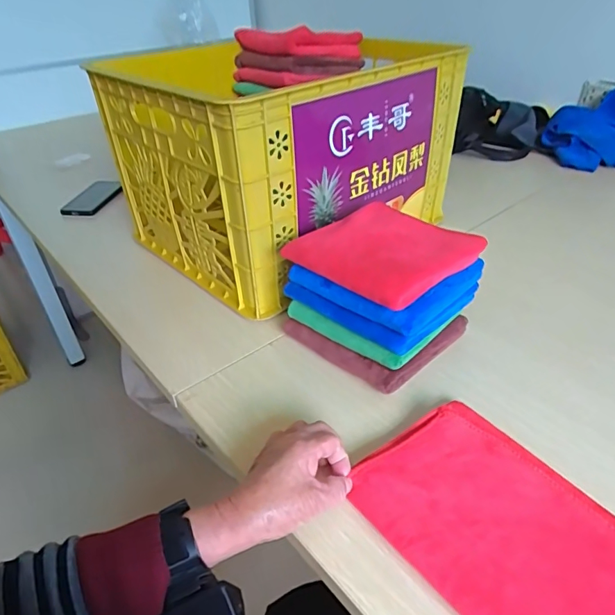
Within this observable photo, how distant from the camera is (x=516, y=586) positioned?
0.338 meters

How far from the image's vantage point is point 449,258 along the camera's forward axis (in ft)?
1.691

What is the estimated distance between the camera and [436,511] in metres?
0.388

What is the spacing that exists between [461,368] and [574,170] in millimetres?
844

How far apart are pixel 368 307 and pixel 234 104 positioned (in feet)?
0.837

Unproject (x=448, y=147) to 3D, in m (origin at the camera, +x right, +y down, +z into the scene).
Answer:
(0.251, -0.284, 0.822)

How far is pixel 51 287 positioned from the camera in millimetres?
1829

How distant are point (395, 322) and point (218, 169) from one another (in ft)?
0.879

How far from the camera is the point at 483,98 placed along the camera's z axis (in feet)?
4.565

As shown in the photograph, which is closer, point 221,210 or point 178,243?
point 221,210

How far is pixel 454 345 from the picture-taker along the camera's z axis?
0.577 meters

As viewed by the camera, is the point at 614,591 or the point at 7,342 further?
the point at 7,342

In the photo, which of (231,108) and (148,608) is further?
(231,108)

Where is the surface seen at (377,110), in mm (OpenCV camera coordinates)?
(97, -272, 636)

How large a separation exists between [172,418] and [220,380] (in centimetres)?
84.0

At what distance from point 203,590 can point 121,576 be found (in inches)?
2.29

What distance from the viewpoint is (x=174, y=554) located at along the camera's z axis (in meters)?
0.335

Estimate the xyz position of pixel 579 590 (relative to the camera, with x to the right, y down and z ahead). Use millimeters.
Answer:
(198, 206, 337)

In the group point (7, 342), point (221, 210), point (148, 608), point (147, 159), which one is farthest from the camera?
point (7, 342)

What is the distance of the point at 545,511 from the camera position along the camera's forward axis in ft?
1.275

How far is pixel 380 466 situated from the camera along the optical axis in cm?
42.2

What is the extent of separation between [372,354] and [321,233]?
6.10 inches

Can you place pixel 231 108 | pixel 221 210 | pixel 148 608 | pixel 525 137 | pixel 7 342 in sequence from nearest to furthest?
pixel 148 608
pixel 231 108
pixel 221 210
pixel 525 137
pixel 7 342
